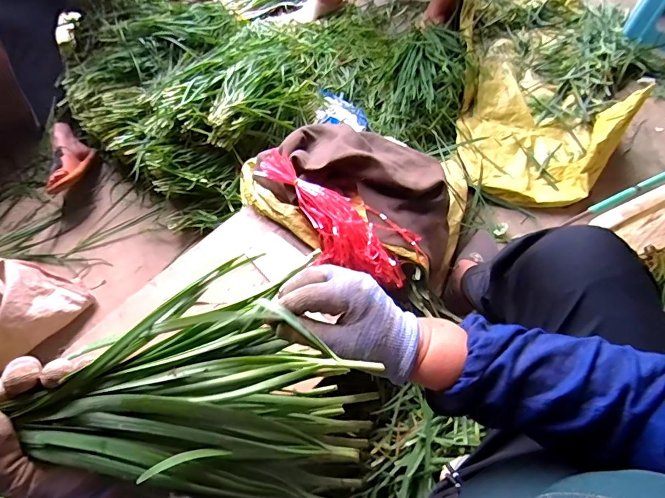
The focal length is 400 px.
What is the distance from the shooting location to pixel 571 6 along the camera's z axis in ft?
4.470

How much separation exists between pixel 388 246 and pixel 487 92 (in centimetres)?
73.2

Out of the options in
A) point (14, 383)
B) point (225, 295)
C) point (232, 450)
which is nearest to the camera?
point (14, 383)

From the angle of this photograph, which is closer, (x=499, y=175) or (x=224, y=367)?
(x=224, y=367)

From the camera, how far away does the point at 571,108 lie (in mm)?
1128

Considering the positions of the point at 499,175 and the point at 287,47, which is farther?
the point at 287,47

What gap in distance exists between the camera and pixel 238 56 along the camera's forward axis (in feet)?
3.792

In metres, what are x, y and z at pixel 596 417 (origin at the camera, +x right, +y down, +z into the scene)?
(0.203, 0.130, 0.309)

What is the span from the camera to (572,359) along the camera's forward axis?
1.090ft

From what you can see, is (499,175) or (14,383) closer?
(14,383)

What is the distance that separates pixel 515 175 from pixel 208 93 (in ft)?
2.709

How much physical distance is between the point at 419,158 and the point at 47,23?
4.032ft

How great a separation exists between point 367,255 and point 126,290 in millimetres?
690

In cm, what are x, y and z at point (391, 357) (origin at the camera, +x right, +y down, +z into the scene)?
(4.9, 9.0, 33.7)

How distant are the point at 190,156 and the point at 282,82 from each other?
1.107 feet

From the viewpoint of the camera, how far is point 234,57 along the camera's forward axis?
3.784 ft

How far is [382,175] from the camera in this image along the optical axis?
2.376ft

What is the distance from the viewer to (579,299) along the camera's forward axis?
0.447 meters

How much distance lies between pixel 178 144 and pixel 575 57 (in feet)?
3.904

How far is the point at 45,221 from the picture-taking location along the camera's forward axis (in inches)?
45.02

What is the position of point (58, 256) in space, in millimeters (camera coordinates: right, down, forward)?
(-739, 20, 1088)

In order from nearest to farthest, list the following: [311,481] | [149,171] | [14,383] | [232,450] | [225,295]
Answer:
[14,383] → [232,450] → [311,481] → [225,295] → [149,171]

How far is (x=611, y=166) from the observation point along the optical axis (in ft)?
3.350
